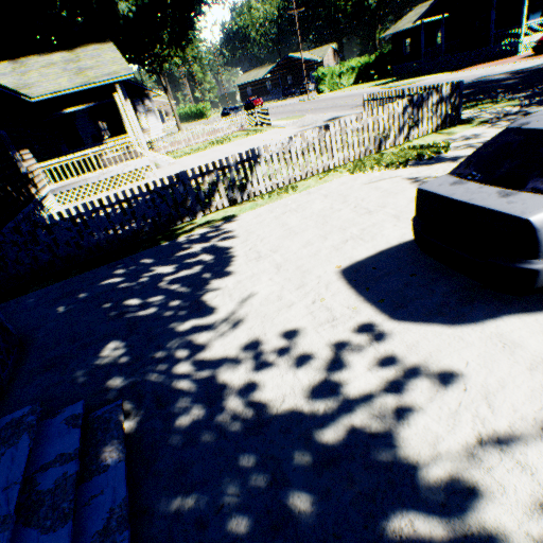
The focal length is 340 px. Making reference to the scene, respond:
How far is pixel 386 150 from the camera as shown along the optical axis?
1127 centimetres

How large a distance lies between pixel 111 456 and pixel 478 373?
3.38m

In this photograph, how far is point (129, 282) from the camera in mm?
6728

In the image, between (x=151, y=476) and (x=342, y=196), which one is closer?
(x=151, y=476)

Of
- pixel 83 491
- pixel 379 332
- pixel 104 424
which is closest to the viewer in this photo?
pixel 83 491

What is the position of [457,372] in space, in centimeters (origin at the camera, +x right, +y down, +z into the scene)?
(172, 94, 308)

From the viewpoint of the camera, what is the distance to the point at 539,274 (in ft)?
10.2

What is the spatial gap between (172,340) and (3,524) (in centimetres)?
258

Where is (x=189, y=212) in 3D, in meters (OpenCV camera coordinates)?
(-2.23, -1.57, 9.30)

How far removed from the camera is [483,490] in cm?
220

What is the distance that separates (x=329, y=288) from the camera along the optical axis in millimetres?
4828

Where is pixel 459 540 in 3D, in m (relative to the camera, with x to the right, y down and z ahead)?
(1.16, 1.66, 1.99)

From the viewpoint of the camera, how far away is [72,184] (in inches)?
652

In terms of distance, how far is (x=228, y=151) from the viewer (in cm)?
2035

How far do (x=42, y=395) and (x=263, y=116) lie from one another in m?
25.9

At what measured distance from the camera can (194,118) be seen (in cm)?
7750

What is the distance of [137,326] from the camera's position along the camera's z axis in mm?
5173

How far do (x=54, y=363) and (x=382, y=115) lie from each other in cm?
1068

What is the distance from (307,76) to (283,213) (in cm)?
7446

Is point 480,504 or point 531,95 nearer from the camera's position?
point 480,504

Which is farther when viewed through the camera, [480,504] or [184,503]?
[184,503]

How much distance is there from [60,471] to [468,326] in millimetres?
4044

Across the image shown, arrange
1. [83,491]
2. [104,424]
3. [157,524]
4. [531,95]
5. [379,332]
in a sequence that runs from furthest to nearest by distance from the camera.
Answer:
[531,95] → [379,332] → [104,424] → [83,491] → [157,524]
